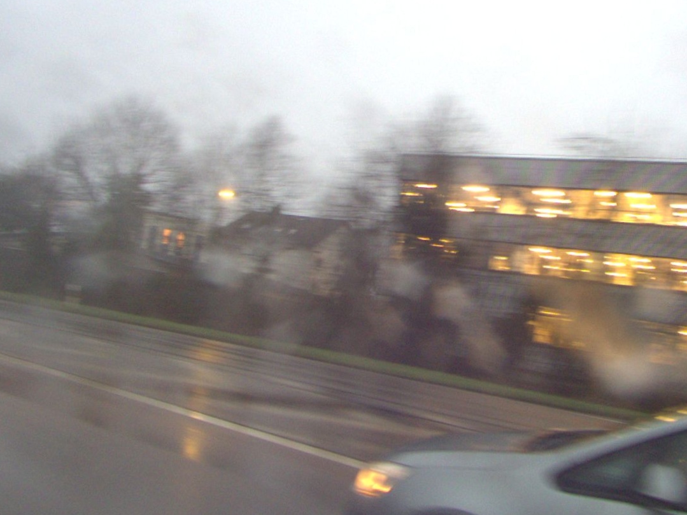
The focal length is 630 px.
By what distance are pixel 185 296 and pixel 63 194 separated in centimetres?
1191

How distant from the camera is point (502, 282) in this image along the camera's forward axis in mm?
21801

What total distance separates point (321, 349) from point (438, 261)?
16.6 feet

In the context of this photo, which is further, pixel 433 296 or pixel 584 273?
pixel 433 296

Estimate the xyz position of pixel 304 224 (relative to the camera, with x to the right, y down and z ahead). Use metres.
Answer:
(-1.45, -1.19, 24.53)

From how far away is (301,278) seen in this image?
27885mm

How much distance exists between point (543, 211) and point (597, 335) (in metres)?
4.77

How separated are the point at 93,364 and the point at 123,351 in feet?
8.34

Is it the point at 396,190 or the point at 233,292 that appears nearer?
the point at 396,190

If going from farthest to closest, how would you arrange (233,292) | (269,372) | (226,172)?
(226,172)
(233,292)
(269,372)

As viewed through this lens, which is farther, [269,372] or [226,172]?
[226,172]

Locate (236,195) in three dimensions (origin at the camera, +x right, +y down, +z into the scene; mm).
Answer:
(-4636, -2585, 28667)

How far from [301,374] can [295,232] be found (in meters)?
13.9

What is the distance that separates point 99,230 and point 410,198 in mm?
21911

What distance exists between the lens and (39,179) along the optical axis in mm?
37249

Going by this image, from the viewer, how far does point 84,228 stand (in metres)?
39.4

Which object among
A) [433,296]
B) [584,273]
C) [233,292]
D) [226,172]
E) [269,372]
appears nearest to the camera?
[269,372]

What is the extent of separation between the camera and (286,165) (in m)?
27.5

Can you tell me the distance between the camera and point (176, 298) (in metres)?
29.9

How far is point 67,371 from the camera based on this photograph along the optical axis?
32.7ft

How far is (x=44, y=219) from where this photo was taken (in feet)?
122

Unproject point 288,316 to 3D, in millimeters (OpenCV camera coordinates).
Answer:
(-2211, 2336, 26038)

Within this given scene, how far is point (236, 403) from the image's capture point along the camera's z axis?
8879mm
